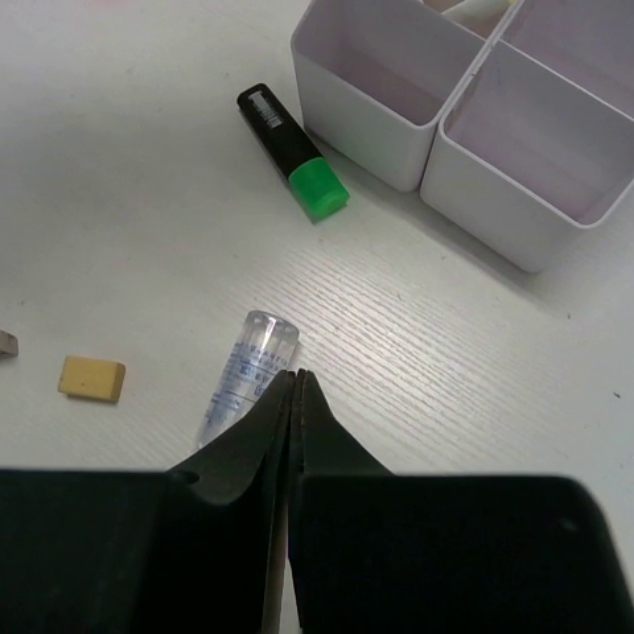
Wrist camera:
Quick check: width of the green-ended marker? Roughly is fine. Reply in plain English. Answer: The real-world width of the green-ended marker is close to 26 mm.
